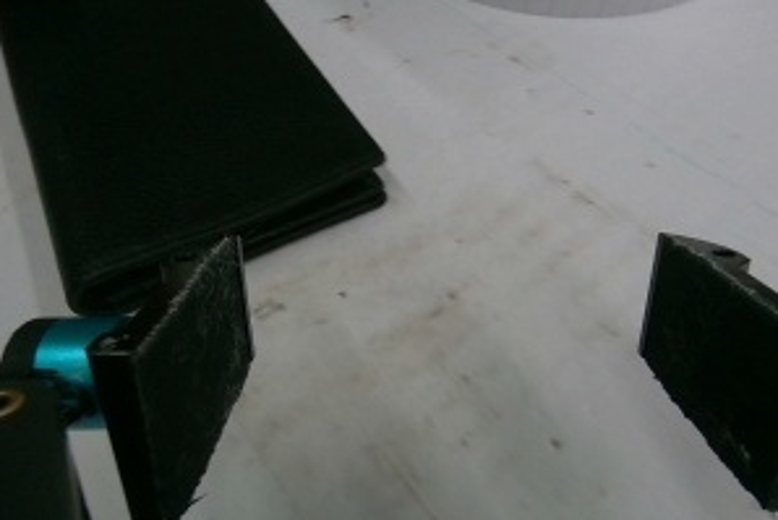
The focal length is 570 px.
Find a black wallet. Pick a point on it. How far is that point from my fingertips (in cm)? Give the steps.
Where the fingertips would meet: pixel (446, 335), depth ≈ 11.2 cm
Black wallet: pixel (199, 142), depth ≈ 16.7 cm
Forward = object depth - fingertip depth = 16.7 - 11.2 = 5.5 cm
Right of the fingertips ≈ -6.8 cm
Down from the fingertips ≈ -5.4 cm
Distance = √(forward² + right² + down²) = √(5.5² + (-6.8)² + (-5.4)²) = 10.3 cm
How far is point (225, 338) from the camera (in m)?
0.098
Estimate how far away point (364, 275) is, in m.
0.162
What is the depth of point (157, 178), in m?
0.159
